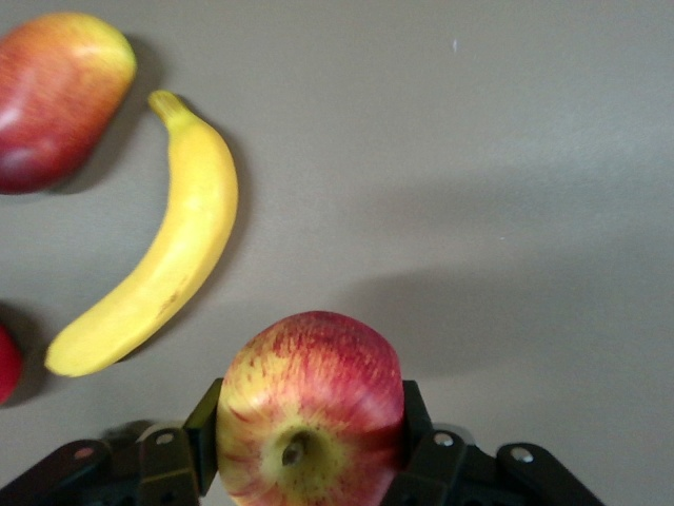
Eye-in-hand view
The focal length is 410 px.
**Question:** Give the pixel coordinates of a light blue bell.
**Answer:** no light blue bell visible

**Question:** Find an apple and give the pixel.
**Answer:** (x=312, y=412)

